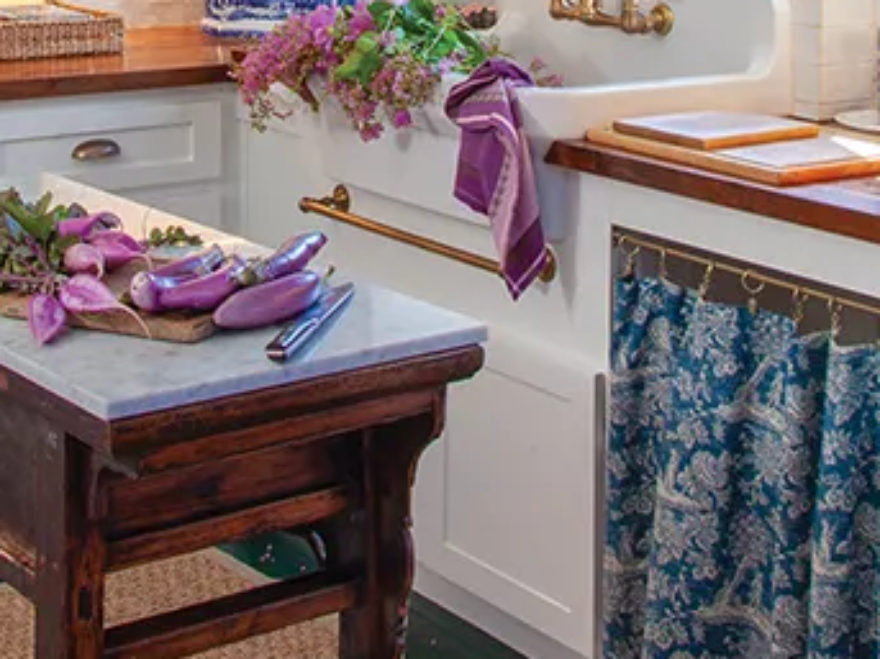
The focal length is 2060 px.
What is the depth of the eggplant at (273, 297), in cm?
226.8
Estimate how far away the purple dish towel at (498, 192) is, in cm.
334.8
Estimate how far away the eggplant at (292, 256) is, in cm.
238.3
